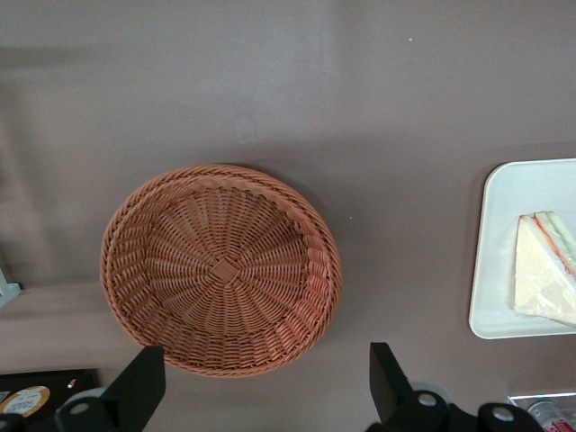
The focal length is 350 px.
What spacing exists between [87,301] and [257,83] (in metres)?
0.391

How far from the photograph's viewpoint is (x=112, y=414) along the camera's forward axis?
0.099m

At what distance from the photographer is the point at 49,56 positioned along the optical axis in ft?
1.316

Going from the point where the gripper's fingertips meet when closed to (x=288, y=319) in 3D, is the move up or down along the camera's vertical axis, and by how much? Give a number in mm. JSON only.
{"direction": "down", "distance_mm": 86}

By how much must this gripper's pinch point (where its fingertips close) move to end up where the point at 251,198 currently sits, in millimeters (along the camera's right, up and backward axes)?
(-38, 81, -281)

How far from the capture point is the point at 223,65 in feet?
1.333

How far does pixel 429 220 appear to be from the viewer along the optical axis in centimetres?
46.9

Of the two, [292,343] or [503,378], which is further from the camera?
[503,378]

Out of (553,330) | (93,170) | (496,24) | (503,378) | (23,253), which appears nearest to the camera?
(496,24)

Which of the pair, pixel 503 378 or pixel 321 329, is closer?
pixel 321 329

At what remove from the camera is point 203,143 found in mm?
434

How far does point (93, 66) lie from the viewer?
1.329ft

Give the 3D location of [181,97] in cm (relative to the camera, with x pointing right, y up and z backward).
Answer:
(-13.1, 14.8, -41.7)

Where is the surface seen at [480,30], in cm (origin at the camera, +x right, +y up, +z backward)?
(21.7, 21.9, -39.7)

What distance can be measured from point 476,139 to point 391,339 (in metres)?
0.309

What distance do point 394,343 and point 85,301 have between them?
46.4 cm

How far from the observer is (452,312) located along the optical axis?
51.5 centimetres

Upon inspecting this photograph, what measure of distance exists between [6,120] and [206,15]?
0.275 meters

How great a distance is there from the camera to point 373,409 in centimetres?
57.4

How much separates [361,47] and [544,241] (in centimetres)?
34.7

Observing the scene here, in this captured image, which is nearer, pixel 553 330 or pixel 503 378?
pixel 553 330

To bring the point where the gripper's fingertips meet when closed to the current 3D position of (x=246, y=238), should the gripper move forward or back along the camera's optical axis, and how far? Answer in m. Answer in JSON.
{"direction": "forward", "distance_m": 0.300}

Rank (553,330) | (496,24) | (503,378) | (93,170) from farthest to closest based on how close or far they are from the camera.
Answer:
(503,378), (553,330), (93,170), (496,24)

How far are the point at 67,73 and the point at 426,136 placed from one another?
0.437 metres

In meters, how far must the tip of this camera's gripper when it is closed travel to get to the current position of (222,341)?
0.373

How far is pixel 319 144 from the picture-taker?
1.432 feet

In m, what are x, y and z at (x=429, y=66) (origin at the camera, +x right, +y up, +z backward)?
(0.164, 0.183, -0.409)
